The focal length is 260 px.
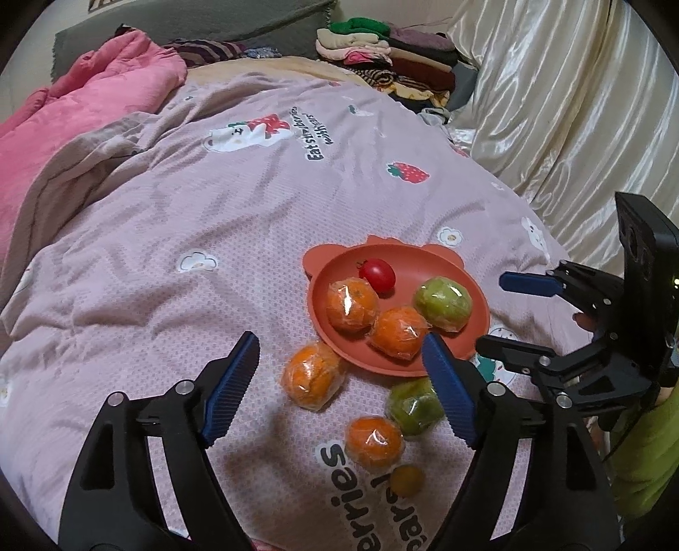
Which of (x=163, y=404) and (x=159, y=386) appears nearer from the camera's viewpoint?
(x=163, y=404)

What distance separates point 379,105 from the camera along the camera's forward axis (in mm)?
624

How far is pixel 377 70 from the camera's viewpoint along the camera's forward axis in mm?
1185

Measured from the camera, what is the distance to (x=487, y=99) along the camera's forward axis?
1.08 metres

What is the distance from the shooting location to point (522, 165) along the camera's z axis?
3.606ft

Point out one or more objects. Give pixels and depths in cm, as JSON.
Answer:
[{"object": "orange bear-eared plate", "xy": [429, 259], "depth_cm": 24.8}, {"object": "wrapped green fruit", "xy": [442, 302], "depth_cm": 19.1}, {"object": "red tomato", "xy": [379, 274], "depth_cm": 22.2}]

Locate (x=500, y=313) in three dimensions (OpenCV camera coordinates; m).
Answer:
(0.171, 0.045, 0.236)

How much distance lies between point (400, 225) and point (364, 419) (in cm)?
20.6

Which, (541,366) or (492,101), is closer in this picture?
(541,366)

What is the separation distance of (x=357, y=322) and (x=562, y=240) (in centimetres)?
152.2

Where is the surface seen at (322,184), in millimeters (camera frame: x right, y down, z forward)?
(-20, -104, 301)

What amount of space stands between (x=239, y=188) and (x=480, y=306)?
268mm

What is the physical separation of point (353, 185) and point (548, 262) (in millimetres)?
351

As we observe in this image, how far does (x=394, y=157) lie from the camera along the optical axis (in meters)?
0.40

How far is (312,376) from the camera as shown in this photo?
0.14 meters

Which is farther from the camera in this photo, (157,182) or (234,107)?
(234,107)

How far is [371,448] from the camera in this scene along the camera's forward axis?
0.13 metres

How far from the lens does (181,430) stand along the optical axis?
0.167 ft
